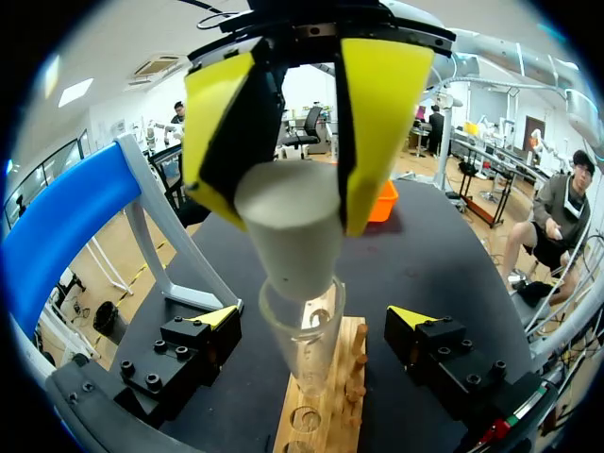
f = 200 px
(1) Work out whether point [449, 100] or point [243, 374] is the more distant one.
Solution: Point [449, 100]
(2) What's the depth of point [234, 370] in this frame, in meters?
Solution: 0.20 meters
(3) For this image, determine the depth of point [425, 121]. (Unit: meters)
Solution: 3.74 meters
(4) Of point [385, 205] and point [151, 221], which lies nearer to the camera?
Solution: Point [385, 205]
(5) Estimate how far point [243, 374] lies from point [425, 121] in the physical scene. (Unit: meters)
Solution: 5.45 meters
